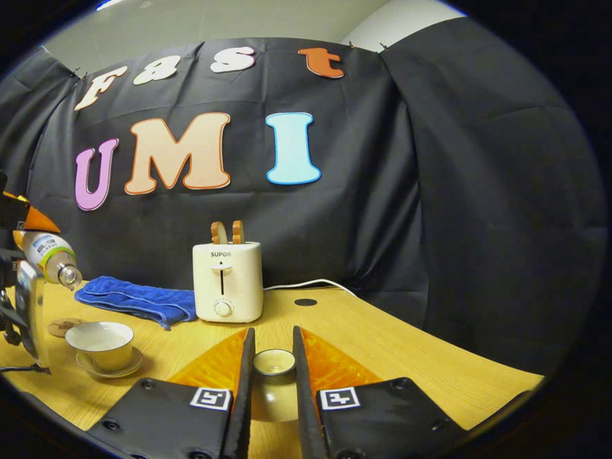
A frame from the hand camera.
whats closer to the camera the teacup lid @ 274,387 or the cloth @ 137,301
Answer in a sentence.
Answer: The teacup lid is nearer the lens.
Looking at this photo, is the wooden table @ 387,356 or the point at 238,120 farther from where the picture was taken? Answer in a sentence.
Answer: The point at 238,120 is the more distant one.
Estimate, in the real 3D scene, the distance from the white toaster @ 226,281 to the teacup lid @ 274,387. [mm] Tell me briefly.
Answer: 321 millimeters
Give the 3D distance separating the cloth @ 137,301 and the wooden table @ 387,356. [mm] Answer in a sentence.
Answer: The distance is about 500 millimeters.
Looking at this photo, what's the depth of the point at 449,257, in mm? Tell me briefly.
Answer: 555 millimeters from the camera.
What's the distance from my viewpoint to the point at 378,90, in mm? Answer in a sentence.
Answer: That's 724 millimeters.
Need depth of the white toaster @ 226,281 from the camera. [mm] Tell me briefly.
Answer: 385 millimeters or so.
